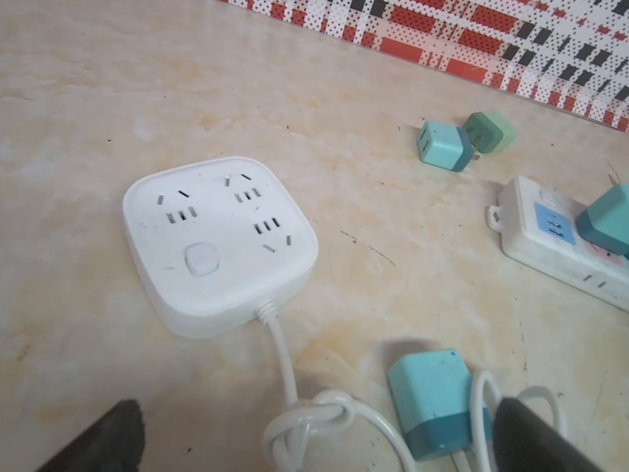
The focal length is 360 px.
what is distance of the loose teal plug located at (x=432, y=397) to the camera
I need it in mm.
Somewhere near 189 millimetres.
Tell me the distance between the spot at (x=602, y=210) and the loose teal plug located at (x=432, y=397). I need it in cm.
About 22.1 centimetres, straight-line.
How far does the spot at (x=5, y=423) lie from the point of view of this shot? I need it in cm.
Approximately 15.8 centimetres.
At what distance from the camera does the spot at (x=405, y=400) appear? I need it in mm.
196 millimetres or so.
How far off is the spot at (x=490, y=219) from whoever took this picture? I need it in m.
0.328 metres from the camera.
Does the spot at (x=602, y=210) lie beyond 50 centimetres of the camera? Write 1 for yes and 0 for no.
0
